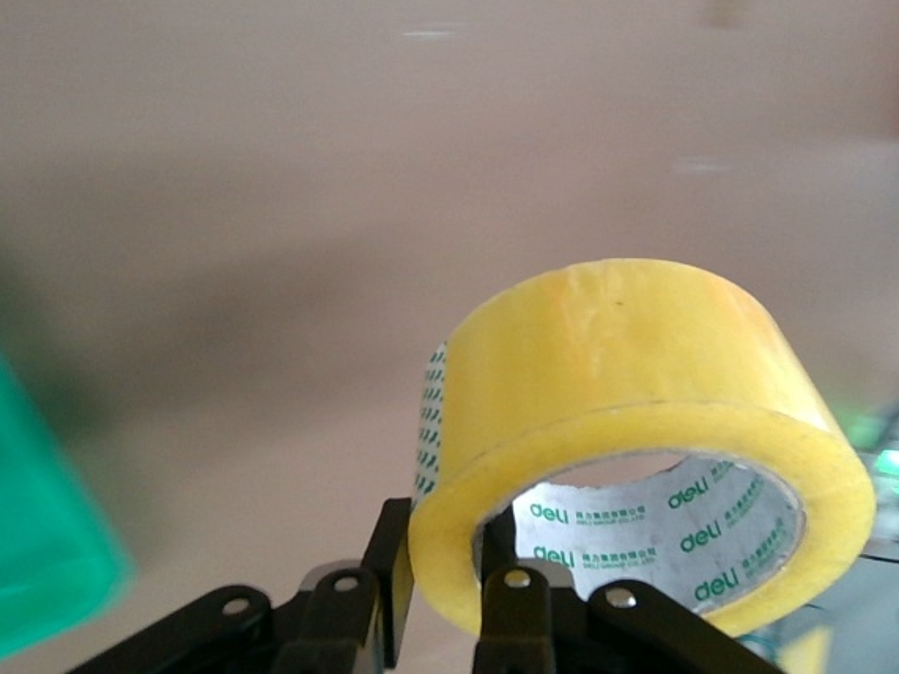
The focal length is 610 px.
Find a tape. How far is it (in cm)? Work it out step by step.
Position in the image: (636, 381)
Opposite edges: (420, 445), (849, 448)
Span in pixels = sqrt((849 - 420)^2 + (448 - 445)^2) = 429 px
Real span: about 9.4 cm
Depth = focal length * real span / span in pixels = 610 * 9.4 / 429 = 13.4 cm
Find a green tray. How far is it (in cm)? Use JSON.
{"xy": [52, 564], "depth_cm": 39.1}
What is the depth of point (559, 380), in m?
0.127
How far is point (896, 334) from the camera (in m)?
0.708
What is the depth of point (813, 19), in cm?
48.9
